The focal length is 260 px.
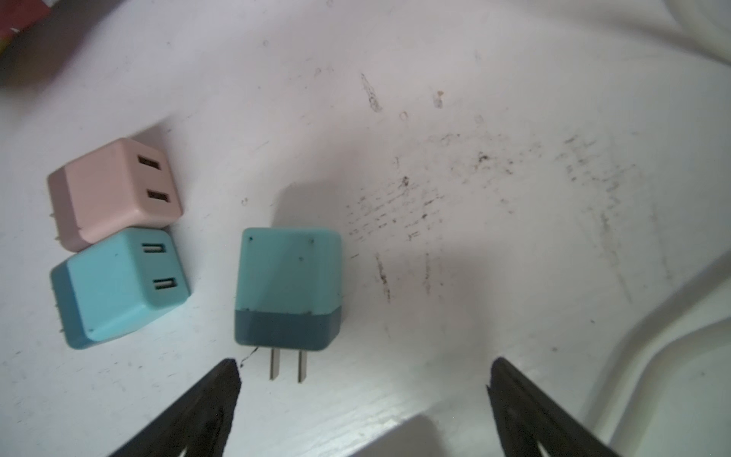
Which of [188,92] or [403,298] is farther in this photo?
[188,92]

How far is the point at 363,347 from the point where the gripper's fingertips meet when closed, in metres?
0.03

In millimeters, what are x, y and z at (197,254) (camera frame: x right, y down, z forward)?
(-91, 16, 139)

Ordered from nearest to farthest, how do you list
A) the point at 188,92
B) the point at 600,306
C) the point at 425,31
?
1. the point at 600,306
2. the point at 425,31
3. the point at 188,92

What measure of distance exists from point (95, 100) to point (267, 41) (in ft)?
0.38

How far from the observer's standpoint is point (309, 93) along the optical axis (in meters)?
0.14

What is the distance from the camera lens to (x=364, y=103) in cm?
13.0

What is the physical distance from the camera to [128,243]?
0.390 ft

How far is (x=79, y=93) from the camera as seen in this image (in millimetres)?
161

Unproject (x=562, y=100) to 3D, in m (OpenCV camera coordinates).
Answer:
(0.088, -0.052, 0.114)

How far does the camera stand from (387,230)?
0.12 m

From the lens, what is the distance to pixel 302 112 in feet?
0.44

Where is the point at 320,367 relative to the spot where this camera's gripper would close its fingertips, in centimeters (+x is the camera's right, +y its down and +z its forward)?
(-2.0, 1.4, 3.0)

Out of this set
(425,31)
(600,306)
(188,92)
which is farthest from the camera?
(188,92)

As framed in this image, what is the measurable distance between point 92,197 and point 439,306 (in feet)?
0.56

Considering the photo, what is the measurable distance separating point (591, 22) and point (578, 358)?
0.451 ft

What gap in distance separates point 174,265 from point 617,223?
0.686 feet

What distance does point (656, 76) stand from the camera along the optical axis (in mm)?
109

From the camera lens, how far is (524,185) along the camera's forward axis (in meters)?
0.12

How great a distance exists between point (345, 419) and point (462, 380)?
2.24 inches

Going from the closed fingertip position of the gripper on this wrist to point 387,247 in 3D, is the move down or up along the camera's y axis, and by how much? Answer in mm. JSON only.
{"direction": "up", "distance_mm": 40}

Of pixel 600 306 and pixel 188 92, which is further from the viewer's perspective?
pixel 188 92

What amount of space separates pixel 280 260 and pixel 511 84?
4.99 inches

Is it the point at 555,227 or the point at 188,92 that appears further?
the point at 188,92

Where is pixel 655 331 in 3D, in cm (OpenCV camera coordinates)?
(11.7, 4.0, 10.2)

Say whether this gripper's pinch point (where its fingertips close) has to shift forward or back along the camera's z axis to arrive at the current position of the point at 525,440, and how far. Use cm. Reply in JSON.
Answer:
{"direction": "back", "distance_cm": 1.7}

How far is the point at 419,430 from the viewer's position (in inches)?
4.52
